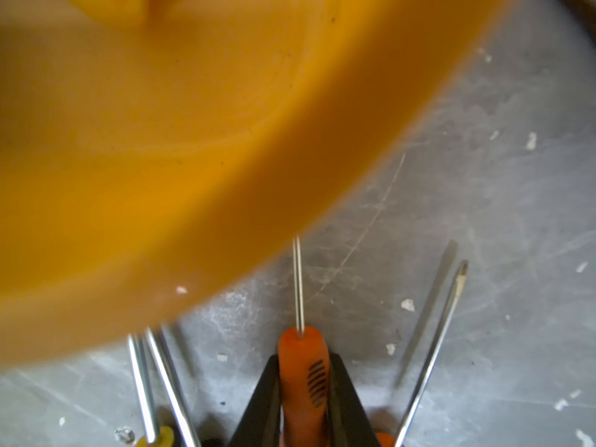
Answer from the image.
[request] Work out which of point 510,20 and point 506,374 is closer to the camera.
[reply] point 510,20
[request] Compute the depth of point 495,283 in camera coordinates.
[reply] approximately 3.5 inches
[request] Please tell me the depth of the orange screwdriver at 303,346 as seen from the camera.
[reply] approximately 3.4 inches
